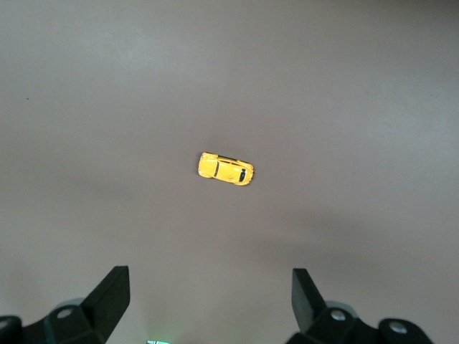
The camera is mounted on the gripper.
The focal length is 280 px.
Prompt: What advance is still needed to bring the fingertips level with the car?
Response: The car lies ahead of the gripper tips, along the gripper axis, by 35.8 cm.

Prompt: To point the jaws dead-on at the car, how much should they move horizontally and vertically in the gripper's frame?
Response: To line the gripper up with the car, it should move 0.6 cm to the right and 2.5 cm up.

